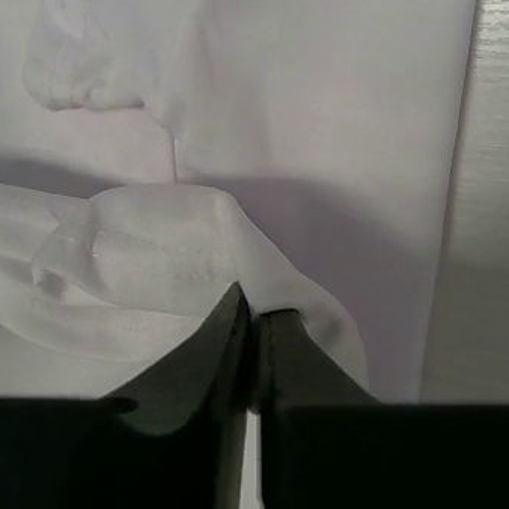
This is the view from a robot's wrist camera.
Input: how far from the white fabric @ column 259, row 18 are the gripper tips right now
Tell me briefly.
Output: The white fabric @ column 259, row 18 lies roughly 8.8 centimeters from the fingertips.
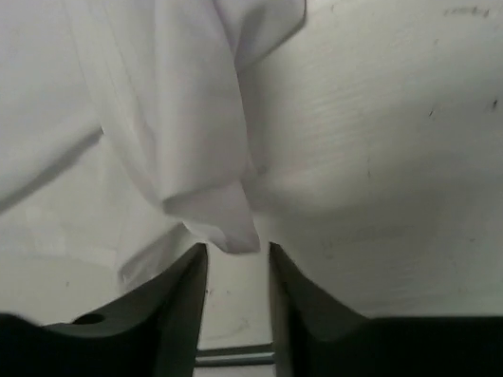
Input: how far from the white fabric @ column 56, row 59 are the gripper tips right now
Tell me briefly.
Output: The white fabric @ column 56, row 59 lies roughly 13.6 centimeters from the fingertips.
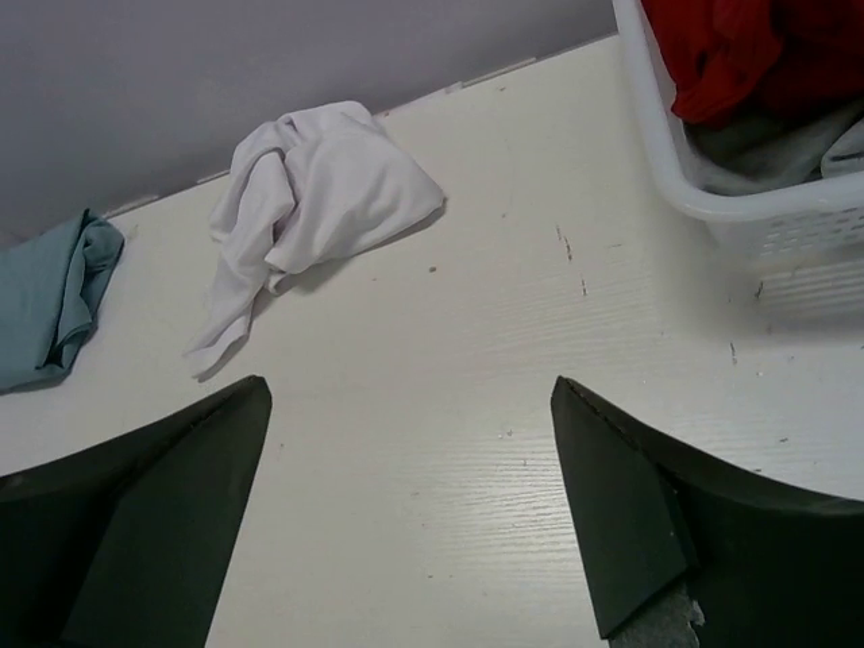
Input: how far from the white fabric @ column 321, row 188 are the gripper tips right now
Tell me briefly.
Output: The white fabric @ column 321, row 188 lies roughly 36.0 centimeters from the fingertips.
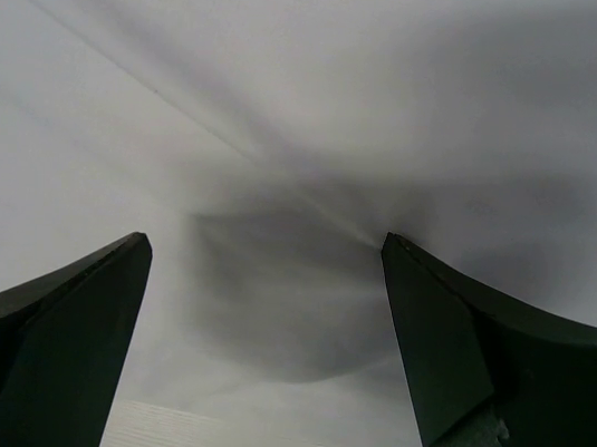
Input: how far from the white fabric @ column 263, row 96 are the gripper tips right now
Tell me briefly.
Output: The white fabric @ column 263, row 96 lies roughly 4.9 centimeters from the fingertips.
